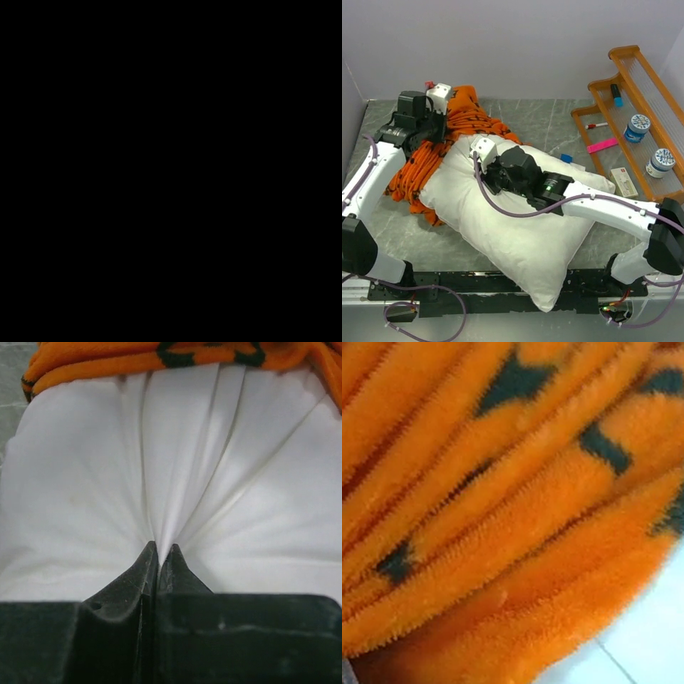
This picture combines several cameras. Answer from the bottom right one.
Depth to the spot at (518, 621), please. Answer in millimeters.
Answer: 140 millimeters
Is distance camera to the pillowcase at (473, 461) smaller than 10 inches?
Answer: yes
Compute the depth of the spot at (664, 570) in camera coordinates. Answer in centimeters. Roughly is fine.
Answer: 16 centimeters
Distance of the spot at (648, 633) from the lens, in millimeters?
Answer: 157 millimeters
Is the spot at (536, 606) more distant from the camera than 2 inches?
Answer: yes
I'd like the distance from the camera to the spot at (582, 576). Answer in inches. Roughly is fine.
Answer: 6 inches
